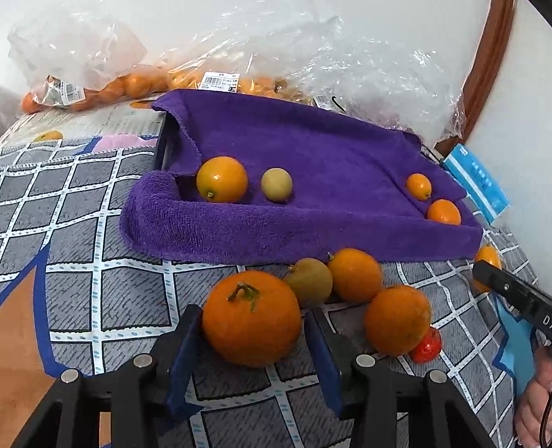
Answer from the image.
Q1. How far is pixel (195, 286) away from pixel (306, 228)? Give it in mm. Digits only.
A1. 68

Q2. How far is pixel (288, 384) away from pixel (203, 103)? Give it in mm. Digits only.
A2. 271

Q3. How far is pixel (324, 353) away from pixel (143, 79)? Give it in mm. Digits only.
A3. 396

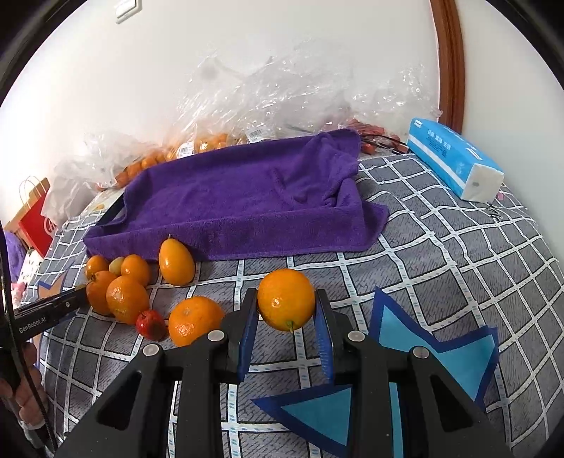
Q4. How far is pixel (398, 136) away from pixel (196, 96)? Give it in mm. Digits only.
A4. 416

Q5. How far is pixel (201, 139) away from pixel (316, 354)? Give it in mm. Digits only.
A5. 432

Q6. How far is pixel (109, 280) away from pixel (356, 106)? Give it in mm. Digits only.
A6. 497

